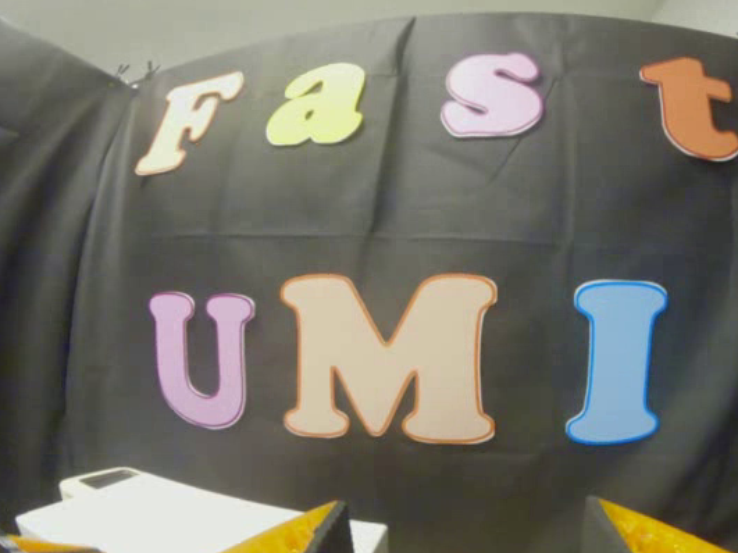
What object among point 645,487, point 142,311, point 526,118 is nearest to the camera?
point 645,487

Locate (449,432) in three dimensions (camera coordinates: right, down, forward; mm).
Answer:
(128, 296, 694)

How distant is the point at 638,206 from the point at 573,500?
1.970 feet

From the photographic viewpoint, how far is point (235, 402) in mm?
801

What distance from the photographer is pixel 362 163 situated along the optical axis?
813 mm

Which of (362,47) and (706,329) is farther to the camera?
(362,47)

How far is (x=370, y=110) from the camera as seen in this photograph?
82.9 centimetres

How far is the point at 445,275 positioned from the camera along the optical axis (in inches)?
29.05

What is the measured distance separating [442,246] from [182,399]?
0.62 meters

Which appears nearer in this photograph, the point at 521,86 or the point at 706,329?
the point at 706,329

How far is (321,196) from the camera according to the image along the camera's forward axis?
0.82 meters

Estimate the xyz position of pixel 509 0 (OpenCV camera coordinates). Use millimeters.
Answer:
(557, -1516, 1667)

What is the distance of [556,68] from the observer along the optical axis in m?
0.74

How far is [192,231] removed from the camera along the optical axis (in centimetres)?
90.2

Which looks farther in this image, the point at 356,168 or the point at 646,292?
the point at 356,168

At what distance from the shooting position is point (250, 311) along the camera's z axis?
2.662 ft

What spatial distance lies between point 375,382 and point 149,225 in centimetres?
66.3

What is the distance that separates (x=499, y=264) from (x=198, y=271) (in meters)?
0.59

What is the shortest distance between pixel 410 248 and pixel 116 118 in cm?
102.7

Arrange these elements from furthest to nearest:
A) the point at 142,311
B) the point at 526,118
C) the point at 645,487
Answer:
the point at 142,311 → the point at 526,118 → the point at 645,487

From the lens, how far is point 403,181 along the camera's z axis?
2.582 feet

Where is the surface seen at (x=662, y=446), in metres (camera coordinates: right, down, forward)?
(0.487, 0.326, 0.582)

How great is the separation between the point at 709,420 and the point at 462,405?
0.44 metres
